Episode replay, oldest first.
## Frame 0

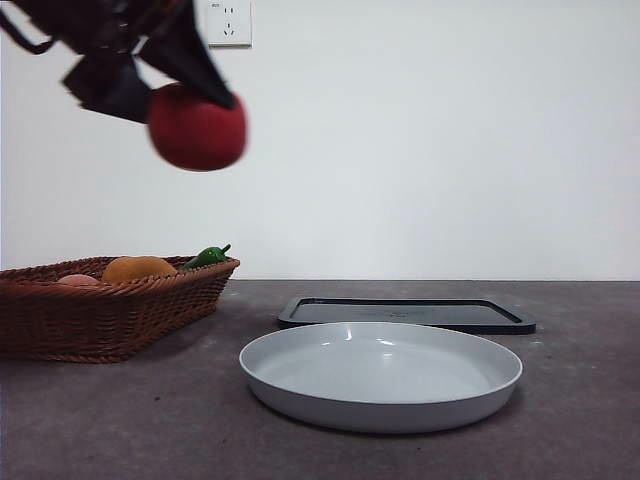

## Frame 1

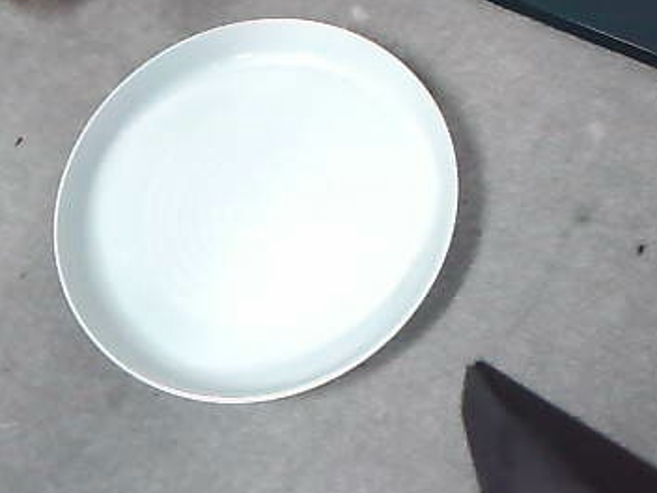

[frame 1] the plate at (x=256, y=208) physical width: 18.4 cm
